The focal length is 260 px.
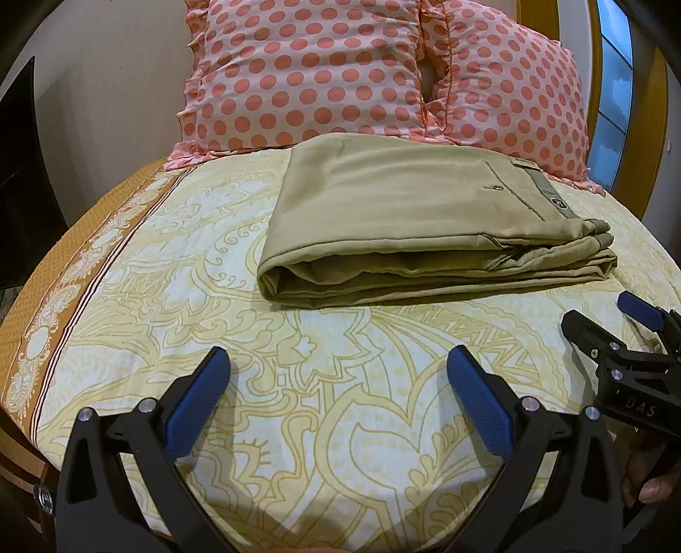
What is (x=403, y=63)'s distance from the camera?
33.4cm

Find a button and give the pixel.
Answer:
(497, 186)

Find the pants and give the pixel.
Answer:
[409, 217]

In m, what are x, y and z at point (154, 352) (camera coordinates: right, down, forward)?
(-0.097, 0.040, 0.112)

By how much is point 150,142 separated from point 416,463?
0.756 metres

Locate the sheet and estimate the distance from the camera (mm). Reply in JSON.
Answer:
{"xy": [341, 404], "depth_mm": 100}

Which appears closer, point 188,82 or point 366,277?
point 366,277

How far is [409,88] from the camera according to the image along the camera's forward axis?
357 millimetres

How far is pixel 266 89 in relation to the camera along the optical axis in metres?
0.339

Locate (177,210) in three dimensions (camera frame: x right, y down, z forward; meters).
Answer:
(-0.166, -0.071, 0.232)

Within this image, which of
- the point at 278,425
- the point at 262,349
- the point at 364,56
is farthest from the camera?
the point at 364,56

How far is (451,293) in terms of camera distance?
14.4cm

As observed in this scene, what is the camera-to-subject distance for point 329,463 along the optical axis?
8.1 cm

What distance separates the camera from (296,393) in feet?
0.338

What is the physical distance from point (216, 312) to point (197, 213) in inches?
5.44

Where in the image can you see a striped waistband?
[549, 194]

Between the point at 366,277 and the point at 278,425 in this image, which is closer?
the point at 278,425

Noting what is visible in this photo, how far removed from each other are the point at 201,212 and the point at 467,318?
0.240 metres

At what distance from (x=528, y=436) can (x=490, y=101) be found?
0.535 m

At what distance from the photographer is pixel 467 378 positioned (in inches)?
3.45

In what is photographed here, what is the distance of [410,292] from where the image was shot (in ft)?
0.453
